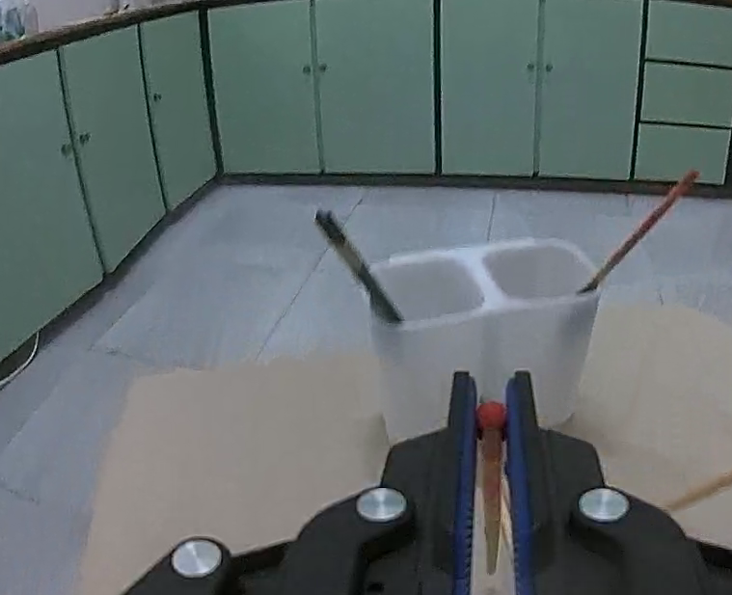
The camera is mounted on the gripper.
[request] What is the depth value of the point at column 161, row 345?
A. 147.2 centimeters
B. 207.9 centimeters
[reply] A.
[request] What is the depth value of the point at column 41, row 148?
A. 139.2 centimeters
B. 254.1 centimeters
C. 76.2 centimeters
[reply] A.
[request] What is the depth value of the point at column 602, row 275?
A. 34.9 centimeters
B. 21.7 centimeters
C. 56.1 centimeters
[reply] A.
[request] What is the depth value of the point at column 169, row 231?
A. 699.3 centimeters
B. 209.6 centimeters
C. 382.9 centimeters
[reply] B.
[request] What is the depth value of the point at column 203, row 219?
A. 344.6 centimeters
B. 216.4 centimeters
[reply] B.
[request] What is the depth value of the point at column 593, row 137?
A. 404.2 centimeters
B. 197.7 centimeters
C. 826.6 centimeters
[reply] B.
